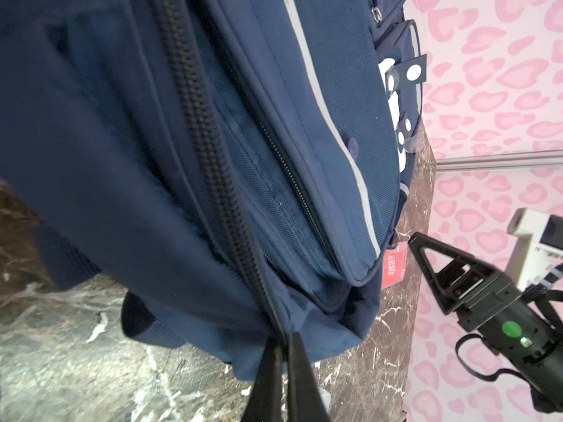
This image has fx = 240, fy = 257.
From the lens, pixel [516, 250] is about 0.260 meters away.
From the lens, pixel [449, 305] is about 0.247 meters away.
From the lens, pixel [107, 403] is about 0.142 meters away.
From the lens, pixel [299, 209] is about 0.129 meters away.
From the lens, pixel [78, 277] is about 0.121 meters away.
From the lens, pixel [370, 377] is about 0.453 meters away.
